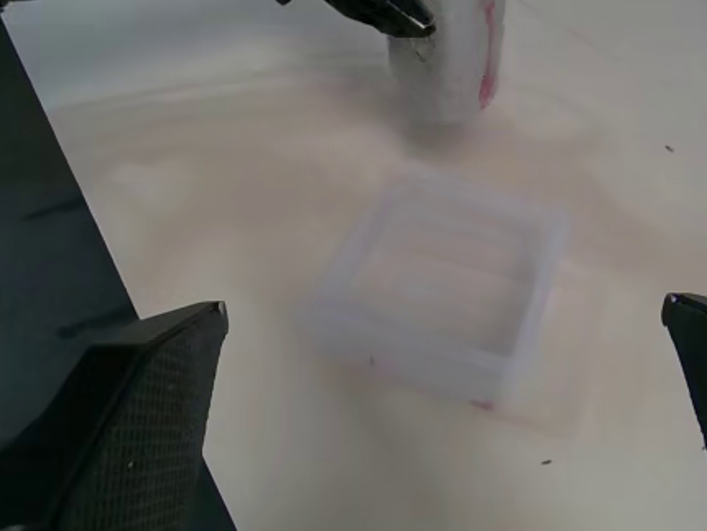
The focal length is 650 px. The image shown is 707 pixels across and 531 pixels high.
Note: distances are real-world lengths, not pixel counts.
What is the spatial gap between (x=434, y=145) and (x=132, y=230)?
191mm

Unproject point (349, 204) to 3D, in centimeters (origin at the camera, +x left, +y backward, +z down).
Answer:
(0.2, -38.0, -3.6)

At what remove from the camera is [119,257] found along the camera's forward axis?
360 millimetres

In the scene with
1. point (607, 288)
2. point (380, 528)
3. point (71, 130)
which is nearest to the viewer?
point (380, 528)

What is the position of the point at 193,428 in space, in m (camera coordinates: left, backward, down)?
(0.021, -0.089, 0.022)

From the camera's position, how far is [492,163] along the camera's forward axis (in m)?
0.402

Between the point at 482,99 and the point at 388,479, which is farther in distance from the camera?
the point at 482,99

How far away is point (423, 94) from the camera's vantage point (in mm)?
358

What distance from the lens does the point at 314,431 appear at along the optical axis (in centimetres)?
28.3

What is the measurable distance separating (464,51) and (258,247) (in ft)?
0.491

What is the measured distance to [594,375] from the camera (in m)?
0.293

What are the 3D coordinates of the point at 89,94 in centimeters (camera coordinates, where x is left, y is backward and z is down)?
(18.4, -46.5, -12.0)

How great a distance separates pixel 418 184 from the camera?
0.389 metres

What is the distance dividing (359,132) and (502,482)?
249 millimetres

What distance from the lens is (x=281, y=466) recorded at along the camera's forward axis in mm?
273

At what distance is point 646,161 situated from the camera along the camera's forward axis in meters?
0.401

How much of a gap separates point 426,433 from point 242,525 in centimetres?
8.3

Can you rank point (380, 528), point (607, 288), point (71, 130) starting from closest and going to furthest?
1. point (380, 528)
2. point (607, 288)
3. point (71, 130)

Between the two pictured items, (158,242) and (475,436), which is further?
(158,242)

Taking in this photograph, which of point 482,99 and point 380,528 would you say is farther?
point 482,99

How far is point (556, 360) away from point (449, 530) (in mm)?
95

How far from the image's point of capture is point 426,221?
1.204 feet

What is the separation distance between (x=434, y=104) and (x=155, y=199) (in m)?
0.173
